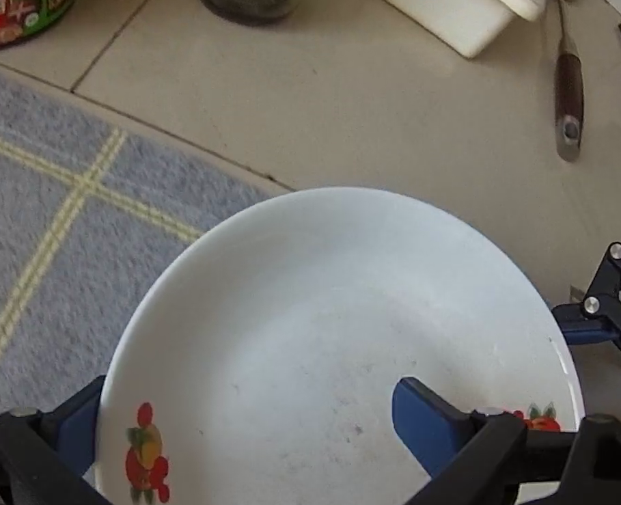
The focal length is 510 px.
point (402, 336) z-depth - 19.0 cm
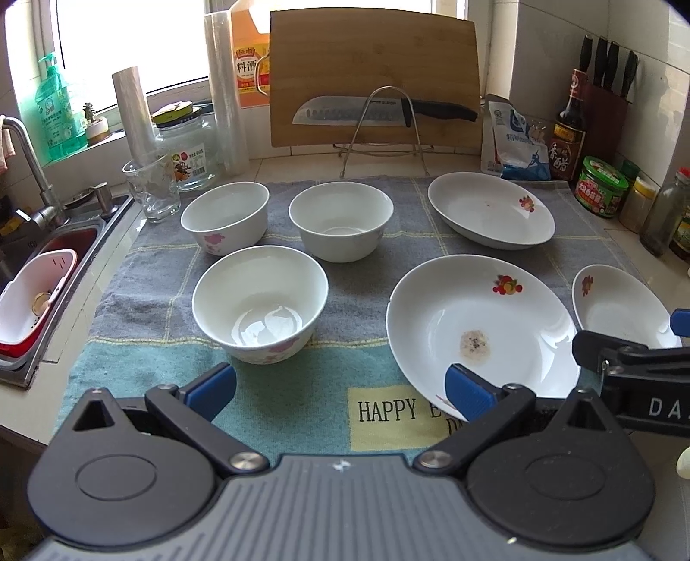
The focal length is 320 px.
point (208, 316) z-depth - 25.2 cm
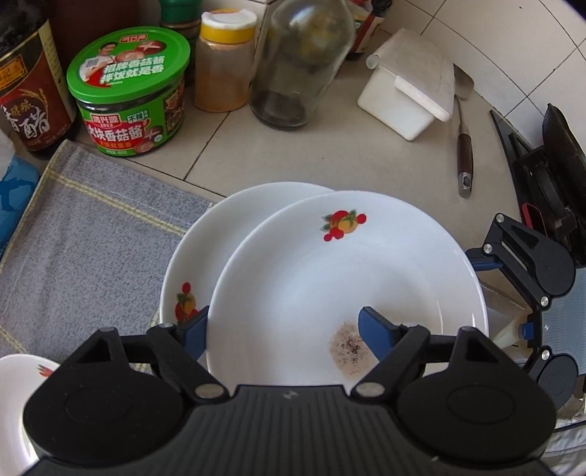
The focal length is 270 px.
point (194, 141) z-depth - 22.3 cm
